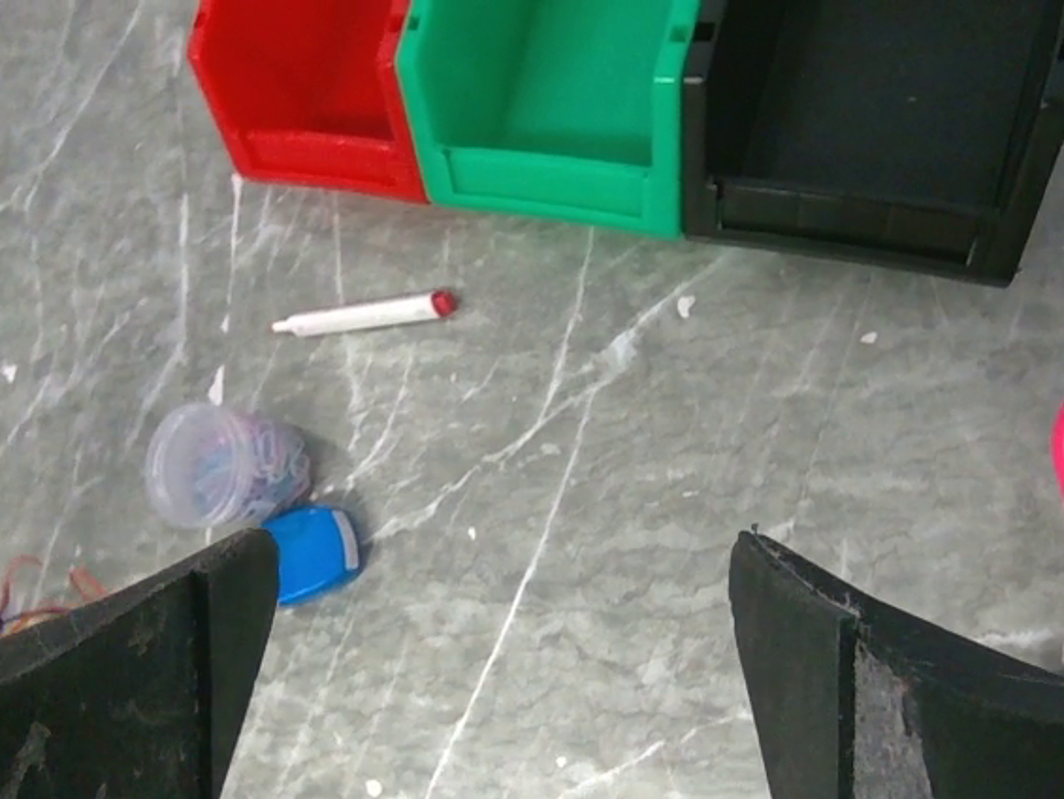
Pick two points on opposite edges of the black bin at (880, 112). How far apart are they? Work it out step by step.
Real size ≈ 11.9 cm
Edge pixels: (684, 142), (1063, 142)
Apparent size = 1063 - 684 = 379 px
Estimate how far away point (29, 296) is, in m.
0.527
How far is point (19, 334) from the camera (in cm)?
52.6
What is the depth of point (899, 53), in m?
0.332
